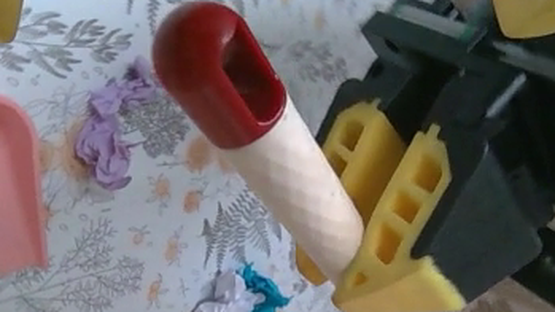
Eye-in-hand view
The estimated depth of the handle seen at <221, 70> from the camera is 0.14 metres.
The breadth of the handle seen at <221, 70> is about 0.02 metres.
